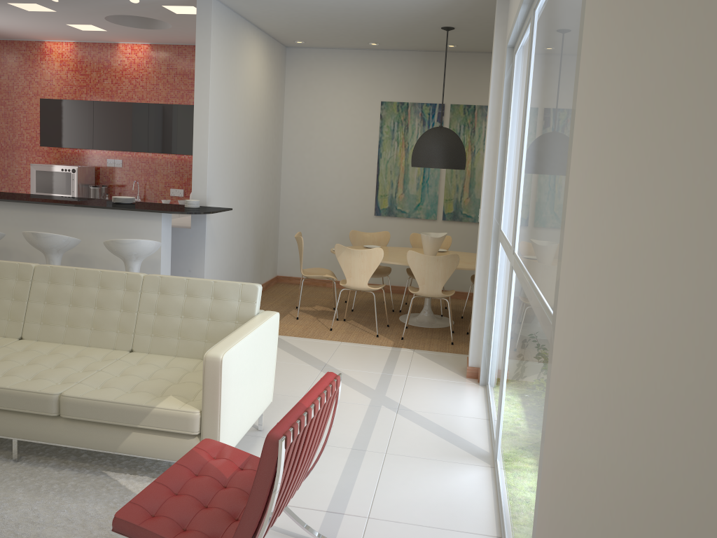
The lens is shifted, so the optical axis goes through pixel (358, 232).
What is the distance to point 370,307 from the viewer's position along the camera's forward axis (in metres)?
7.45

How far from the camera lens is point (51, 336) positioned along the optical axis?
159 inches

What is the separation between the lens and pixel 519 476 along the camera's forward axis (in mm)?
2550

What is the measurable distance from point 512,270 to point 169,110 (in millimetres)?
6128

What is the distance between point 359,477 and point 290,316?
3494mm

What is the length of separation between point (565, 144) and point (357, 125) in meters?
6.35

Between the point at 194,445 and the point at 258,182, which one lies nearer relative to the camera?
the point at 194,445

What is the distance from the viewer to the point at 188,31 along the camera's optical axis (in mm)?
7579

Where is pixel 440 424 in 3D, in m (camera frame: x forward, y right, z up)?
(4.18, 0.55, -1.30)

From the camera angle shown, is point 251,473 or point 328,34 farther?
point 328,34

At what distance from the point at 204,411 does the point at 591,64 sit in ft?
8.27

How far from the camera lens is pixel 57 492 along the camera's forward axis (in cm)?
309

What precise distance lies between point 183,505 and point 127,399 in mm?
983

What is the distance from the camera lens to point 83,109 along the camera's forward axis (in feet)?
27.8

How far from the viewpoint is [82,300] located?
13.3 ft

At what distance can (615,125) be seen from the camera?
1064 mm

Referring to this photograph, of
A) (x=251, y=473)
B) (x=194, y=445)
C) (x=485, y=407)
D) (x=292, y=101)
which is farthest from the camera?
(x=292, y=101)

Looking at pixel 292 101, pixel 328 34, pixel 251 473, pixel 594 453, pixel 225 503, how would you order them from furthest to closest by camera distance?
pixel 292 101 → pixel 328 34 → pixel 251 473 → pixel 225 503 → pixel 594 453

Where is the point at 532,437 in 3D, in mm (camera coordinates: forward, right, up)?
(2250, 632, -744)

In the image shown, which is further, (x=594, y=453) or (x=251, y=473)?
(x=251, y=473)

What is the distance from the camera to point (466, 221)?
26.5 ft

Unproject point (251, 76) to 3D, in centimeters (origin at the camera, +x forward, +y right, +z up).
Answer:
(701, -122, 176)

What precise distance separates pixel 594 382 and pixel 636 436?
0.87ft
